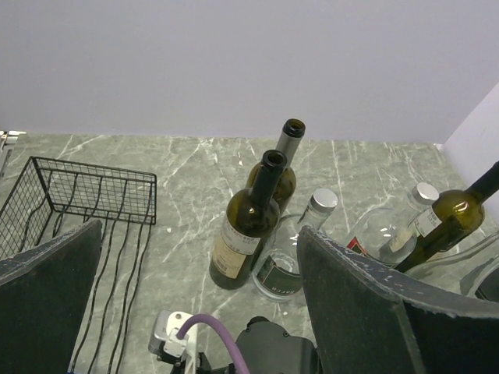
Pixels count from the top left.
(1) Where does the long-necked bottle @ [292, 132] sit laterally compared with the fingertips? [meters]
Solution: 0.108 right
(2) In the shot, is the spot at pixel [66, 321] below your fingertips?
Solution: yes
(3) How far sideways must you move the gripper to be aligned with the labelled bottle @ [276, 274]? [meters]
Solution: 0.103 right
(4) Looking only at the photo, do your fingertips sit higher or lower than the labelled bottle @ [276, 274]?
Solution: higher
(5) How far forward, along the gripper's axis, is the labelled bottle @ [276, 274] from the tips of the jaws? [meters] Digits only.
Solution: 0.148
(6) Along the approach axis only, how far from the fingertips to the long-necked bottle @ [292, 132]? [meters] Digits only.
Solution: 0.254
